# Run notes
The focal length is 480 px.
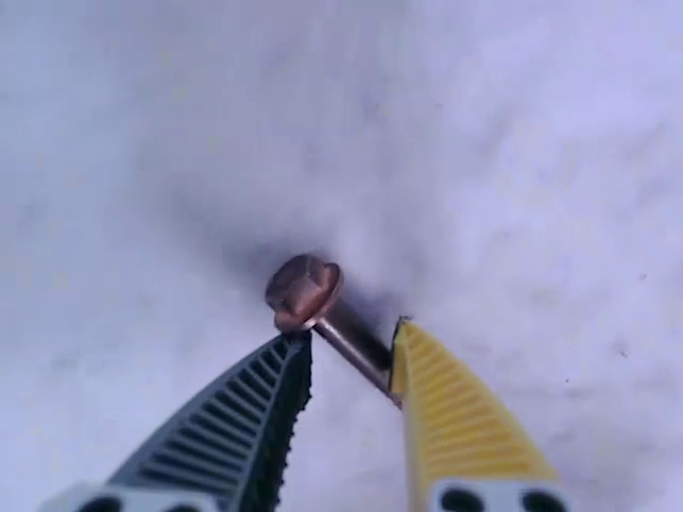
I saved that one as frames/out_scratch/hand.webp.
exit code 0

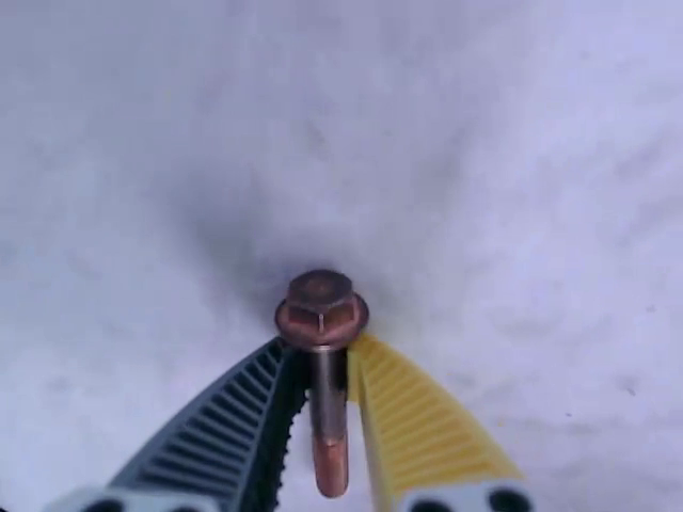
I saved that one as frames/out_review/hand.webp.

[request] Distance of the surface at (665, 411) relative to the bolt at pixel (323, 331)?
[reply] About 89 mm.
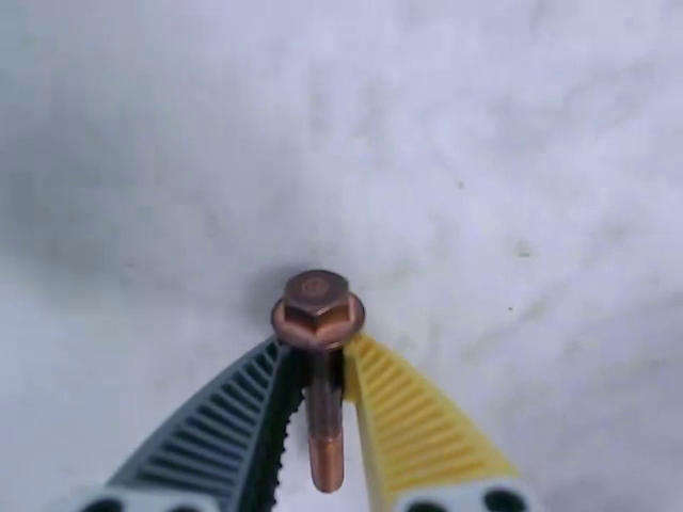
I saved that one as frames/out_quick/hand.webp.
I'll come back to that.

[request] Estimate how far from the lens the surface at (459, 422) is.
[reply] About 89 mm.
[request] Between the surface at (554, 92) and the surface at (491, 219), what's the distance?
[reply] About 30 mm.
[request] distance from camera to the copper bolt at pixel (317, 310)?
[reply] About 103 mm.
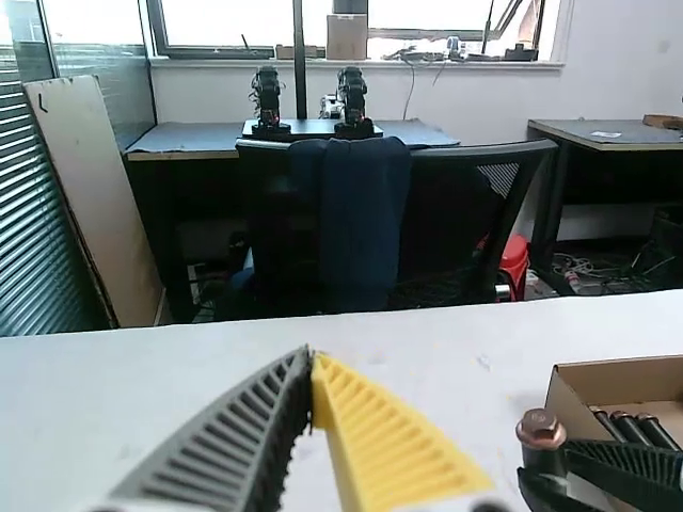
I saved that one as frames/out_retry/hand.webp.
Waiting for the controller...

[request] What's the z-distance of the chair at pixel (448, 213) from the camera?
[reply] About 743 mm.
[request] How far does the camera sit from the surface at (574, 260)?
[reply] About 2240 mm.
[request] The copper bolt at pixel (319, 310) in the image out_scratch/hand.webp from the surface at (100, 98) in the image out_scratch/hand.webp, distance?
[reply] About 69 mm.
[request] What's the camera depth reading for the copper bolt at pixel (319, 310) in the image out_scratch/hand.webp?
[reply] About 114 mm.
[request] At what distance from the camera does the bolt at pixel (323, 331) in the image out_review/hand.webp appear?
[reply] About 102 mm.
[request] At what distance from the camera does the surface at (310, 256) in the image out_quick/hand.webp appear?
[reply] About 121 mm.
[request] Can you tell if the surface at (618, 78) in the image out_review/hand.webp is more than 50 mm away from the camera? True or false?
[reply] True.
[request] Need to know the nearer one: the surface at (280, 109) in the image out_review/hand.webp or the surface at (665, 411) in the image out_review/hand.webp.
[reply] The surface at (280, 109) in the image out_review/hand.webp.
